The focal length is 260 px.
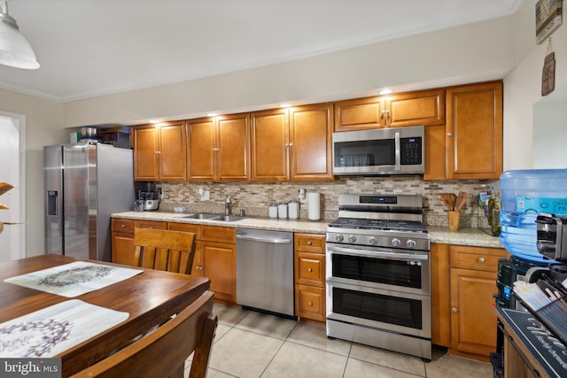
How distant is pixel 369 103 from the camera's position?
245 centimetres

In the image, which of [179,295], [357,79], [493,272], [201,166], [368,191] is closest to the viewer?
[179,295]

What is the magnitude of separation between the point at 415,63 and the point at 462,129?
0.68 m

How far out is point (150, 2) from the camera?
1.76 metres

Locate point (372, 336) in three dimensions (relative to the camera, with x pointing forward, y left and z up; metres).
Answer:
(2.09, -0.72, -1.19)

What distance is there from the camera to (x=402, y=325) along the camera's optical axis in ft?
6.64

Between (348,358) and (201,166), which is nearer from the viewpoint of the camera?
(348,358)

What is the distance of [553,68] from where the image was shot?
145 centimetres

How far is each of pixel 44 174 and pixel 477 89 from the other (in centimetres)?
508

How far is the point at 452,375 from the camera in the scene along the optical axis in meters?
1.80

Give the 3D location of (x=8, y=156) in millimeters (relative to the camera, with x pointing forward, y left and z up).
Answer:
(3410, 3615, 431)

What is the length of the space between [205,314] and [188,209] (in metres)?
3.28

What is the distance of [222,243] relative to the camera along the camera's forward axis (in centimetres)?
277

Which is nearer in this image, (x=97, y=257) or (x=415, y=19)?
(x=415, y=19)

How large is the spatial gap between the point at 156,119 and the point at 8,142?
203 cm

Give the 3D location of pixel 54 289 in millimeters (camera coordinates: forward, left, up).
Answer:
(1176, 1038, -458)

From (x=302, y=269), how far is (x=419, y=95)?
1.89 metres

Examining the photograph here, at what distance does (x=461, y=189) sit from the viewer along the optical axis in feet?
8.01

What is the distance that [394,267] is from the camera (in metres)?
2.06

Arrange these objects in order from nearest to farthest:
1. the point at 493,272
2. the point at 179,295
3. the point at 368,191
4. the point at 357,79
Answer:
the point at 179,295
the point at 493,272
the point at 357,79
the point at 368,191

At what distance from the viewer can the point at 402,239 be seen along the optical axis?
2.04 meters

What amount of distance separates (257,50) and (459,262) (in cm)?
247

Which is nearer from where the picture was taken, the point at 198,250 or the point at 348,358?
the point at 348,358
